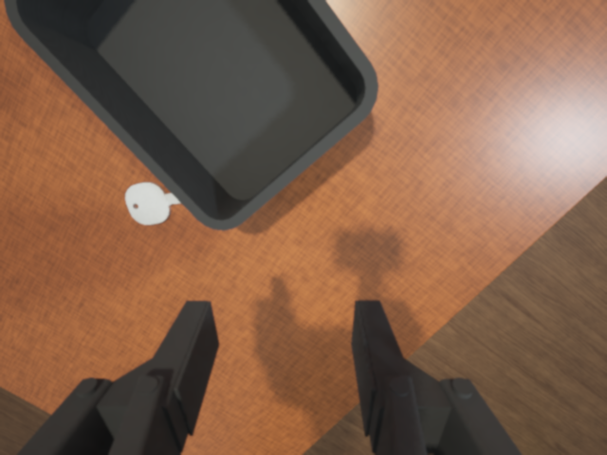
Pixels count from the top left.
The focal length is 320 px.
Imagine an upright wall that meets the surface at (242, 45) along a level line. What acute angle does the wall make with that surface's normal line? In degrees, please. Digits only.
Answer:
0
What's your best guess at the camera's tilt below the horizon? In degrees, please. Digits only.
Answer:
71
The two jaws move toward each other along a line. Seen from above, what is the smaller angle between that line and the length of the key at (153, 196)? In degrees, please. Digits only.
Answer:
11
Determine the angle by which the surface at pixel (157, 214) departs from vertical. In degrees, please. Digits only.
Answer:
90
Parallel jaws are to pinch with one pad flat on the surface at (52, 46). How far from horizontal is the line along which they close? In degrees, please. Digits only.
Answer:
1
